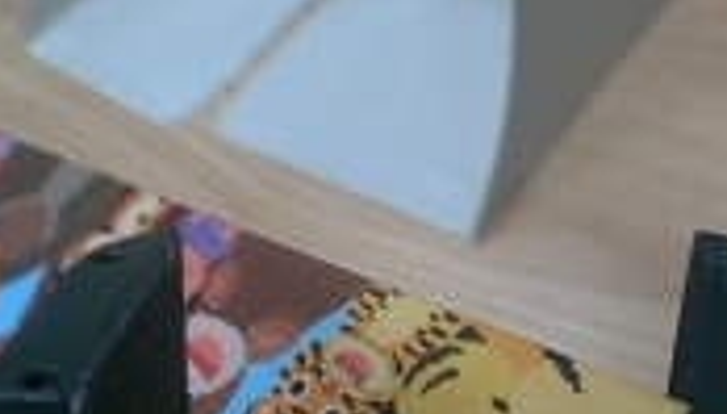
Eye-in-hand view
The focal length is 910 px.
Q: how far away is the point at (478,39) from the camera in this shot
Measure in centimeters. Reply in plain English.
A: The depth of the point at (478,39) is 21.1 cm.
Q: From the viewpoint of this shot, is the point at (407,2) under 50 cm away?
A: Yes
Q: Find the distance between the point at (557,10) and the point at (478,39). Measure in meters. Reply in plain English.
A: The segment joining the point at (557,10) and the point at (478,39) has a length of 0.046 m.
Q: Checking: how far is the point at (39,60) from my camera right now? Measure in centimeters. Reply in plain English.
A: The depth of the point at (39,60) is 27.5 cm.
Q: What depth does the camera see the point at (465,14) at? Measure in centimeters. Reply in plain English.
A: Measured from the camera, the point at (465,14) is 21.8 cm away.
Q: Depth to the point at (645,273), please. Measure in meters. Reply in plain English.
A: Seen from the camera, the point at (645,273) lies at a depth of 0.158 m.
